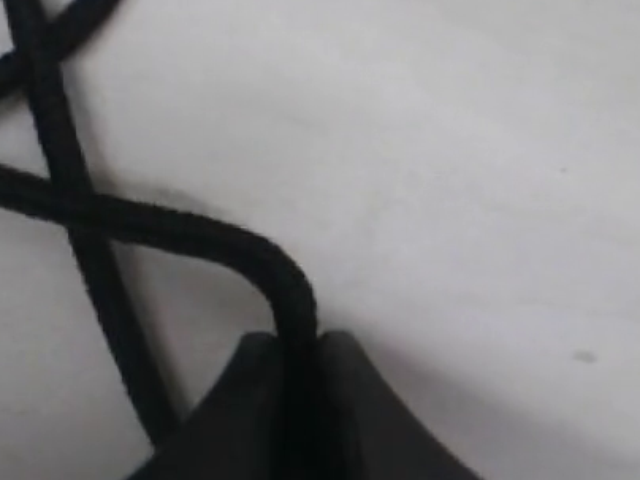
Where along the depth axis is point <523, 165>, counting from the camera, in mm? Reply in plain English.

The z-distance from the camera to point <523, 165> is 158 mm.

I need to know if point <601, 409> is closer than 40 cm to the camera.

yes

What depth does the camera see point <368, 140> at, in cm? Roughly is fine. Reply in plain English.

Point <368, 140> is at a depth of 15 cm.

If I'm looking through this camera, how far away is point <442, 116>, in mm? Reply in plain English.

The camera is separated from point <442, 116> by 155 mm.

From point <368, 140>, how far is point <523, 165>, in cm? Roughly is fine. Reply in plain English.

In the real scene, point <368, 140> and point <523, 165> are separated by 3 cm, point to point.

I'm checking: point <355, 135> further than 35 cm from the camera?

no

